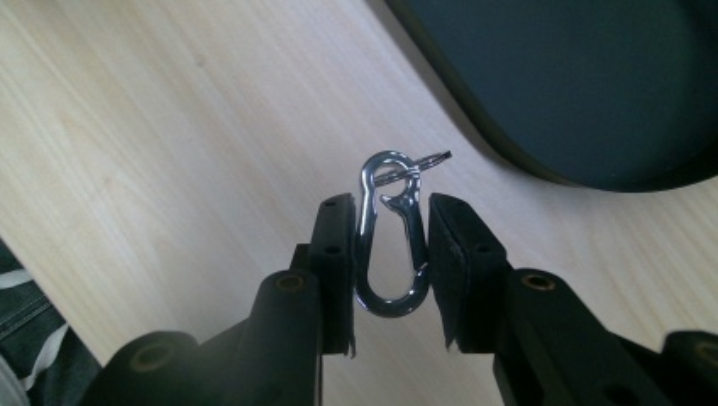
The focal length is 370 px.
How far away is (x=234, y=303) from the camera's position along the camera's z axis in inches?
7.86

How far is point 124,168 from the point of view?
0.198 meters

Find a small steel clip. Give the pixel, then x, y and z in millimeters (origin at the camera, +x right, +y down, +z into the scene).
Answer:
[386,242], at (15, 21, 193)

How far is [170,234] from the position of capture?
19.9 centimetres

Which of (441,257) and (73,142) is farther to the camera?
(73,142)

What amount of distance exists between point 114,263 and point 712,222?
12.35 inches

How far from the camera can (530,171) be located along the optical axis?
180 mm

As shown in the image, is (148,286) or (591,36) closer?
(591,36)

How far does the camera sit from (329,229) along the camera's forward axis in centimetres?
8.8

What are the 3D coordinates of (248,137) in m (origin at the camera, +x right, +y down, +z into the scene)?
(-0.058, -0.034, 0.194)

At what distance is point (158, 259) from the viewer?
0.200 m

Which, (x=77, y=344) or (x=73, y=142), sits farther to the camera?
(x=77, y=344)

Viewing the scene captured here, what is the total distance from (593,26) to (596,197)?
0.084 m

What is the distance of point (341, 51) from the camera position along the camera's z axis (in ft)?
0.620

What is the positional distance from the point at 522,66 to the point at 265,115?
13.3 cm

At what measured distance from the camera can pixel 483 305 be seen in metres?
0.077

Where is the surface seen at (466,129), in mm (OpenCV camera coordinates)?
(55, -37, 188)

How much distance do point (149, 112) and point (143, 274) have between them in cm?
8.8
